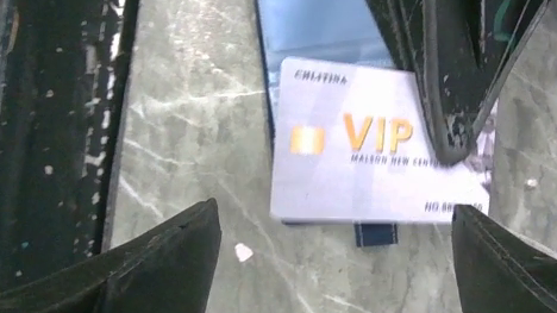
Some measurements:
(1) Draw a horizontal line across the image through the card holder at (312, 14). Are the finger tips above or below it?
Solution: below
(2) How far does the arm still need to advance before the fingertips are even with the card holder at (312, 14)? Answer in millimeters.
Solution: 142 mm
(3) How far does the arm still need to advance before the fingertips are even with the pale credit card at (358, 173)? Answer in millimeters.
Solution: 29 mm
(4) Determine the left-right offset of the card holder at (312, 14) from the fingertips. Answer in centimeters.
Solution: left 1.5 cm
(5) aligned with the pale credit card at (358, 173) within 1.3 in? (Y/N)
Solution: Y
